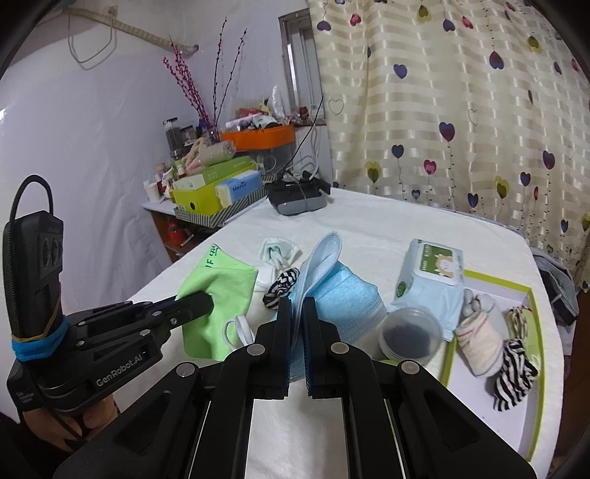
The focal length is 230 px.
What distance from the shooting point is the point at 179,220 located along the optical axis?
108.1cm

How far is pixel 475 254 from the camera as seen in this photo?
1.144ft

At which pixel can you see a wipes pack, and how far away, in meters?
(431, 280), 0.237 meters

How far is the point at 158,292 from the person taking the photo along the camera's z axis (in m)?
0.380

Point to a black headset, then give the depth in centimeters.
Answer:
(298, 199), 54.9 centimeters

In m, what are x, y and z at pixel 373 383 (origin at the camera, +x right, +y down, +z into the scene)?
(0.024, 0.041, 0.057)

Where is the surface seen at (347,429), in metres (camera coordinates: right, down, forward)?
(0.015, 0.052, 0.047)

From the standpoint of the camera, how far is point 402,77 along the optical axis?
490mm

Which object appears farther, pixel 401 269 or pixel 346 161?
pixel 346 161

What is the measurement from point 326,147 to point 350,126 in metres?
0.223

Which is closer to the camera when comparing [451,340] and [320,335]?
[320,335]

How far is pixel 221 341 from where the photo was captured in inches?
6.55

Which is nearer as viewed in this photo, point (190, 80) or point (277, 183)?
point (277, 183)

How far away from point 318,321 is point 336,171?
0.681m

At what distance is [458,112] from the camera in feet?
1.479

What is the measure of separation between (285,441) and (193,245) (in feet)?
3.482

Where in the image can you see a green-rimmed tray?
(531, 331)

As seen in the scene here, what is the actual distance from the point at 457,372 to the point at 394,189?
0.634 metres

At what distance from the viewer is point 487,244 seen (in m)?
0.365

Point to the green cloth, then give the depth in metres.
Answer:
[221, 291], 0.167 metres

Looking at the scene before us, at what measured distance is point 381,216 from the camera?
0.512 meters
